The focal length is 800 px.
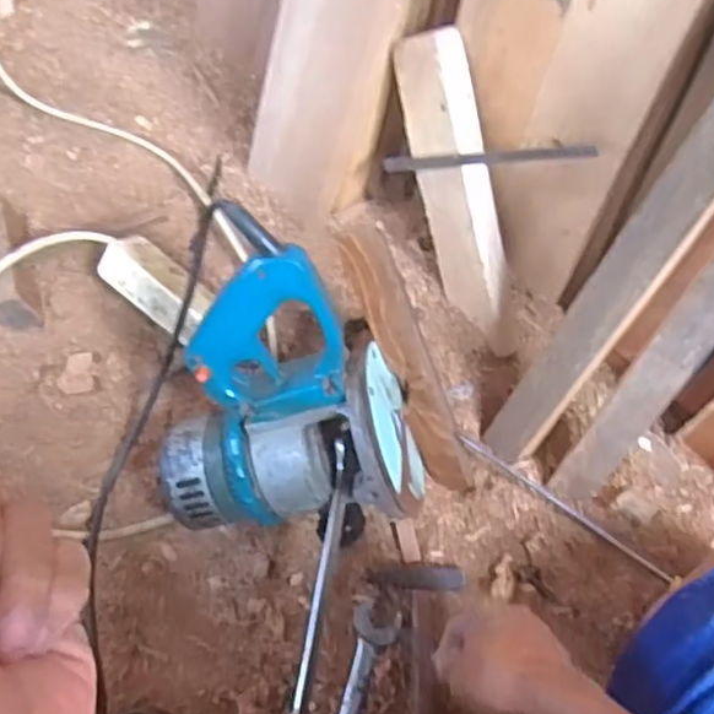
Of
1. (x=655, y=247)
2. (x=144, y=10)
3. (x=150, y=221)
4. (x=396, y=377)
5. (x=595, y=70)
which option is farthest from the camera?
(x=144, y=10)

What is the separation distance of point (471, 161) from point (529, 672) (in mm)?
463

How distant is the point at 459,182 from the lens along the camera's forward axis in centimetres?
76.9

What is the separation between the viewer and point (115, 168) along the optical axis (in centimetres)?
97.1

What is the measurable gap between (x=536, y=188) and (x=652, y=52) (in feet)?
0.65

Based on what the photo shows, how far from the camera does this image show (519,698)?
0.53 metres

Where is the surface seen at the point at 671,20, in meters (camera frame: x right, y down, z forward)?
(0.249, -0.267, 0.607)

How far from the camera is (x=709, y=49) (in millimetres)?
686

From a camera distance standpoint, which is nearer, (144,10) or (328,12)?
(328,12)

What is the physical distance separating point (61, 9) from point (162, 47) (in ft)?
0.49

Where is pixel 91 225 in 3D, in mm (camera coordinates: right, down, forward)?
(-302, -151, 921)

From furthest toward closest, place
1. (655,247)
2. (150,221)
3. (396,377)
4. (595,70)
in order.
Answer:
(150,221) > (396,377) > (595,70) > (655,247)

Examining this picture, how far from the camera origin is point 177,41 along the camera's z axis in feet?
3.51

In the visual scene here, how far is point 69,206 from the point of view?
0.94 m

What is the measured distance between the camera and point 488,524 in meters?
0.79

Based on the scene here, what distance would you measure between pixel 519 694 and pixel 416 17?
620mm

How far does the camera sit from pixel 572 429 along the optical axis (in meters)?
0.82

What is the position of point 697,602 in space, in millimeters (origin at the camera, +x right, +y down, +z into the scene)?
(268, 193, 619)

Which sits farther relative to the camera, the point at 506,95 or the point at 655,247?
the point at 506,95

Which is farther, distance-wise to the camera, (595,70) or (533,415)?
(533,415)

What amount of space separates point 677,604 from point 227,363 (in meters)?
0.41

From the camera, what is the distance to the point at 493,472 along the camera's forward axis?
807 mm

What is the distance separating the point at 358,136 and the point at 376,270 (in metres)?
0.21
